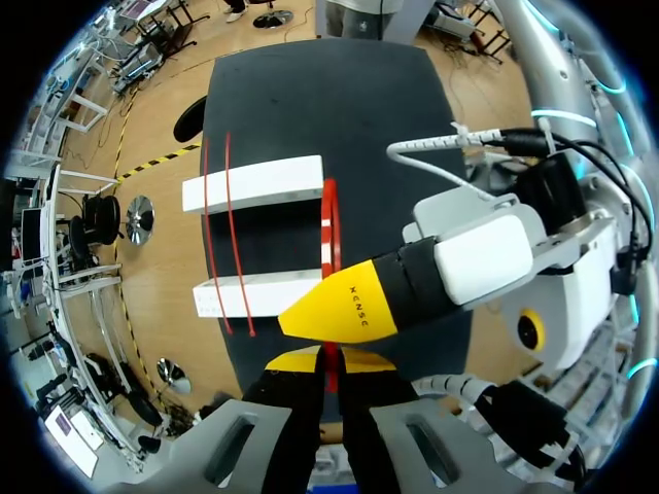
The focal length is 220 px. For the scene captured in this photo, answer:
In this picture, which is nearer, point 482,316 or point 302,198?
point 302,198

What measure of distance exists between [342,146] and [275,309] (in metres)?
0.38

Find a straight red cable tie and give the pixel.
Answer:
(330, 232)

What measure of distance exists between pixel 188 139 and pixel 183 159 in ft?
2.41

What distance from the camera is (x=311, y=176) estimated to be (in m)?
0.36

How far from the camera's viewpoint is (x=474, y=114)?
123.6 centimetres

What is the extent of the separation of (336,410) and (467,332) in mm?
450

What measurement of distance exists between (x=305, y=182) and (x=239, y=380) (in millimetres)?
543

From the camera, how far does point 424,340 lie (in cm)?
52.3

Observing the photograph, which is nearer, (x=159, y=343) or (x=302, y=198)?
(x=302, y=198)

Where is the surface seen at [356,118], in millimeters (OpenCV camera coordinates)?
(54, -333, 458)

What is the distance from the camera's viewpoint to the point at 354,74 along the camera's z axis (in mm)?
443

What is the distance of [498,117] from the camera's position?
4.108 feet

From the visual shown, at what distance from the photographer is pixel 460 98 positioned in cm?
121.6

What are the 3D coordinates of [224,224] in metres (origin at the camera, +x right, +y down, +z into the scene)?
(-0.254, -0.069, 0.459)

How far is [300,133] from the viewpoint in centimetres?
45.2

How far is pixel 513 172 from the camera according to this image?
0.81 meters

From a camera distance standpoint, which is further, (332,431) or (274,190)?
(332,431)
